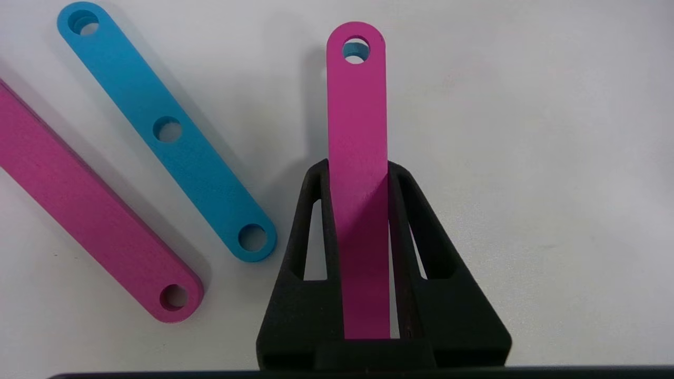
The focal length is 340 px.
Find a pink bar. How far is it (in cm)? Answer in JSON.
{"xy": [357, 105], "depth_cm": 11.1}
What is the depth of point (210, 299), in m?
0.125
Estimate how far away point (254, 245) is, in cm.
13.2
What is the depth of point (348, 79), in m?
0.109
